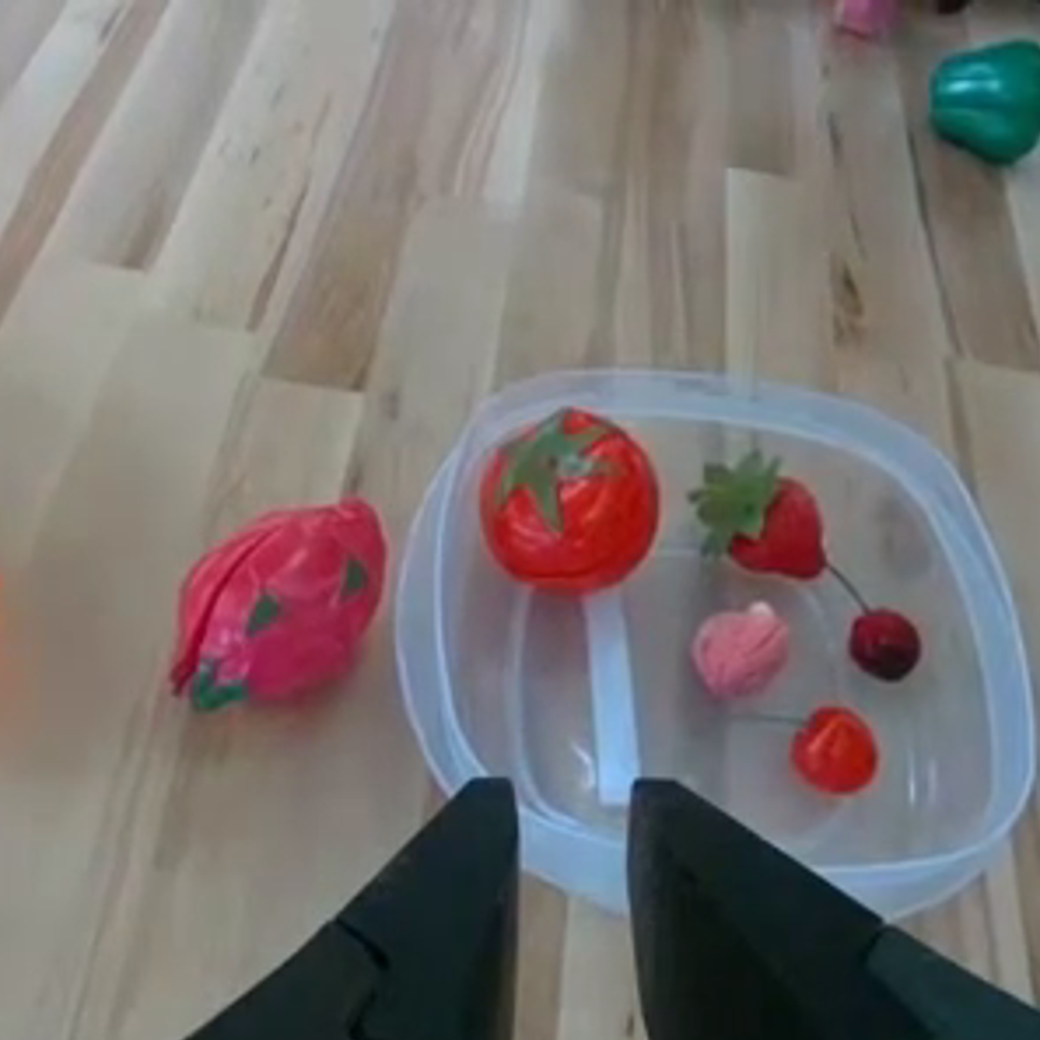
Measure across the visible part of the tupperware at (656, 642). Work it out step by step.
Real size ~ 20.3 cm
Endpoints: (396, 639), (1019, 647)
Size in the image = sqrt((1019 - 396)**2 + (647 - 639)**2) = 623 px
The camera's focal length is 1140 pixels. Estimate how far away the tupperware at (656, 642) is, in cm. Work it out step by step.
Distance from the camera = focal length * real size / size in the image = 1140 * 20.3 / 623 = 37.1 cm
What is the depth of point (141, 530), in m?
0.360
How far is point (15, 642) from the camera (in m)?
0.334
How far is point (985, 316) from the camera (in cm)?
46.3
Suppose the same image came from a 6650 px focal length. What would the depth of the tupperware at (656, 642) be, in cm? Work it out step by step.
Distance from the camera = focal length * real size / size in the image = 6650 * 20.3 / 623 = 216.7 cm
